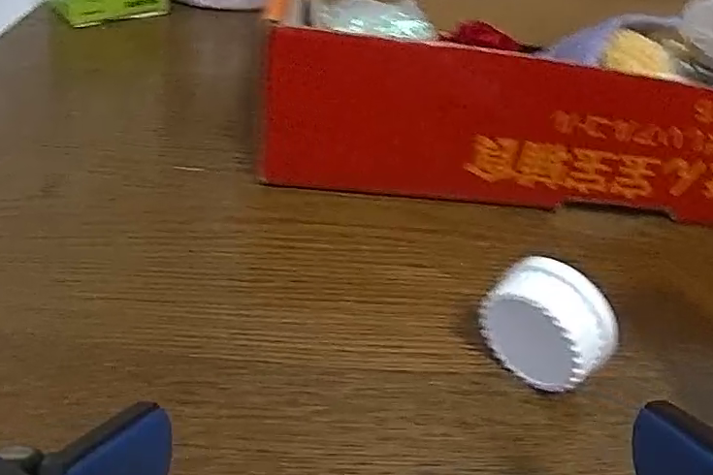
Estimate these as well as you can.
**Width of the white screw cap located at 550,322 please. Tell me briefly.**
Maybe 4.0 cm.

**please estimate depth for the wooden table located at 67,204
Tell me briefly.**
Roughly 26.9 cm from the viewpoint.

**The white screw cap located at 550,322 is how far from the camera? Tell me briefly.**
Depth: 19.9 cm.

